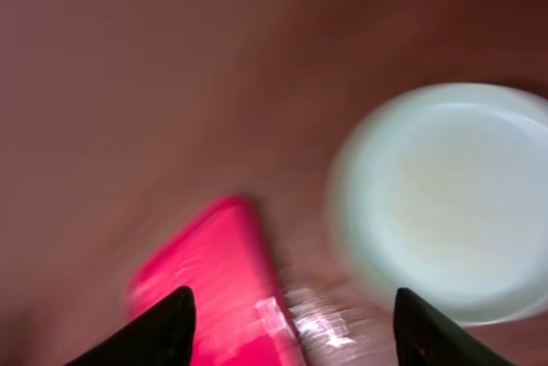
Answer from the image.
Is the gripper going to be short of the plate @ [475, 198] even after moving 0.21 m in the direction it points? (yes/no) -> No.
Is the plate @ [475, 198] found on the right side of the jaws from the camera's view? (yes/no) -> Yes.
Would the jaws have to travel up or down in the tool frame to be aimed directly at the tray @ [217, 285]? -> Down.
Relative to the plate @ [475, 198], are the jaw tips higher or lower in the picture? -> Lower.
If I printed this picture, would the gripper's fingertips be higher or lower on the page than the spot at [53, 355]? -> Higher.
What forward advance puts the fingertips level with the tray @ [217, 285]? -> Approx. 0.264 m.
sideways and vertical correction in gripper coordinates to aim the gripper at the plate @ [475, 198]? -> 0.145 m to the right / 0.051 m down.
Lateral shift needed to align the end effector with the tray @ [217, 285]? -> 0.102 m to the left.
